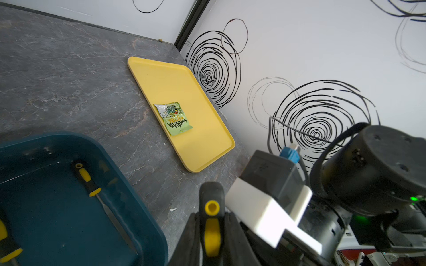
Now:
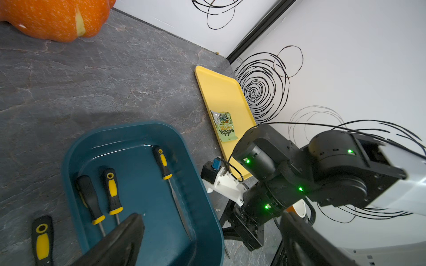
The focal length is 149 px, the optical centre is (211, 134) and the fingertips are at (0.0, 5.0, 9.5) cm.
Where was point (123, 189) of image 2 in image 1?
[23, 225]
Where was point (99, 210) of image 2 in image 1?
out of view
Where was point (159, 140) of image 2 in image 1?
[78, 153]
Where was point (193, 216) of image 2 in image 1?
[135, 227]
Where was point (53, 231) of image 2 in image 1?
out of view
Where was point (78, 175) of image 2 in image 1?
out of view
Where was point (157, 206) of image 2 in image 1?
[83, 230]
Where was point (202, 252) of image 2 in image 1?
[150, 264]
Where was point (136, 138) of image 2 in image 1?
[33, 158]
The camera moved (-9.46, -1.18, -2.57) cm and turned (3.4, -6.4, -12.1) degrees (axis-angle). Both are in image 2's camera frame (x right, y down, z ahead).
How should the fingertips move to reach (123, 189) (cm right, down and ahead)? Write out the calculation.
In image 1: (23, 225)
Lens distortion: small
Corrected for the turn = (23, 225) rotated by (-3.4, 6.4, 12.1) degrees = (43, 189)
Parallax in x = 43 - 123 = -80 px
Pixels from centre = 43 - 211 = -168 px
Depth = (focal length * move right - pixels from centre * move ahead) / parallax = (149 * (-9.46) - (-168) * (-2.57)) / (-80) = (-1409.54 - 431.76) / (-80) = -1841.3 / (-80) = 23.0 cm
Right of the camera: about -13.6 cm
Down from the camera: about 8.0 cm
From the fingertips = (right, down, depth) - fingertips = (-13.6, 8.0, 23.0) - (0.0, 5.0, 9.5) = (-13.6, 3.0, 13.5) cm
Between the fingers? no
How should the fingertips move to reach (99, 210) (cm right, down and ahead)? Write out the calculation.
In image 1: out of view, so can't triangulate
Estimated depth: about 19.5 cm
Right of the camera: about -14.7 cm
Down from the camera: about 9.3 cm
From the fingertips = (right, down, depth) - fingertips = (-14.7, 9.3, 19.5) - (0.0, 5.0, 9.5) = (-14.7, 4.3, 10.0) cm
Between the fingers? no
